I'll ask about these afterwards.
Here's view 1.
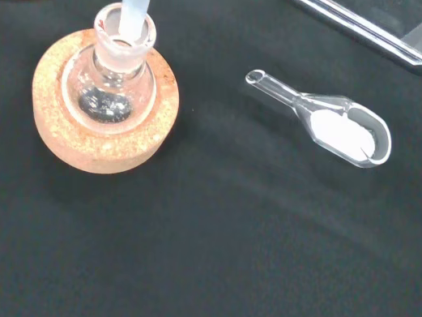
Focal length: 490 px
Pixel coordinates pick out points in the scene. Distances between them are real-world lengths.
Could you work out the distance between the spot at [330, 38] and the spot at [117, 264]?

Just about 22.5 centimeters.

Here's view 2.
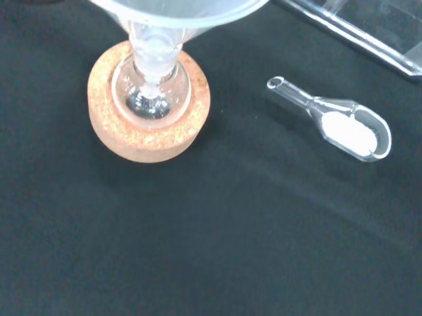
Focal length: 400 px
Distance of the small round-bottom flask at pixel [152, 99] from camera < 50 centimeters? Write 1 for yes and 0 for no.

1

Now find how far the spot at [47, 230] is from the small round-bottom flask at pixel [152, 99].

Close to 10.3 centimeters.

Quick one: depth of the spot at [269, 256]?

Roughly 28.0 centimeters.

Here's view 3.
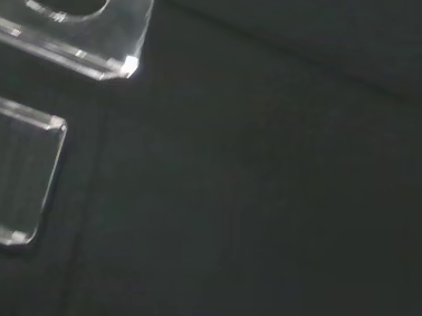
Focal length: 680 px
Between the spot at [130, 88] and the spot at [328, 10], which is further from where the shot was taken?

The spot at [328, 10], it's more distant.

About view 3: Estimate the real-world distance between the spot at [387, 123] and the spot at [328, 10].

Best guess: 13.1 centimeters.

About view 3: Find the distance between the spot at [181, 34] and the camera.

58.1 centimeters, roughly.

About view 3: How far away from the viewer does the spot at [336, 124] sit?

Estimated at 61.9 centimeters.

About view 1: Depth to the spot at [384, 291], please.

31.9 centimeters or so.

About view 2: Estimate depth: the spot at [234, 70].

Depth: 31.8 centimeters.

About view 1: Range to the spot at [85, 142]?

I'd estimate 25.8 centimeters.

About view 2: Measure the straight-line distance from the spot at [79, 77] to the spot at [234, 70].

Just about 11.7 centimeters.

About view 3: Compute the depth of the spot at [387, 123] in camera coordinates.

It's roughly 65.1 centimeters from the lens.

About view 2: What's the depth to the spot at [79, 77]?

Depth: 28.2 centimeters.

